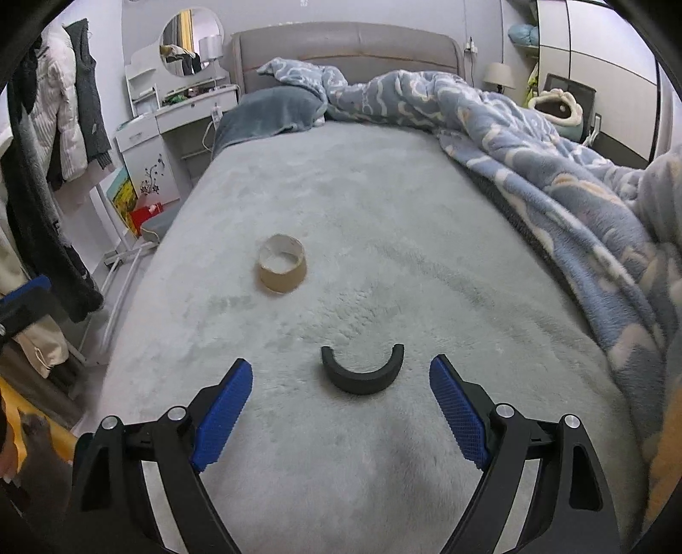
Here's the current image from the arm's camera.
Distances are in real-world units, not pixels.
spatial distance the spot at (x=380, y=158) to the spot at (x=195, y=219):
352 millimeters.
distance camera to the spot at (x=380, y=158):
461 millimeters.
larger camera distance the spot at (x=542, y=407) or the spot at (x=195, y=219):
The spot at (x=195, y=219).
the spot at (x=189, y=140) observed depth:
1268 millimeters.
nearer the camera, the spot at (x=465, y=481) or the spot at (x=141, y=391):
The spot at (x=465, y=481).
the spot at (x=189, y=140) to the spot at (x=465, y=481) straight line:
1870 millimeters.
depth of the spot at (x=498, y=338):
165 millimeters.
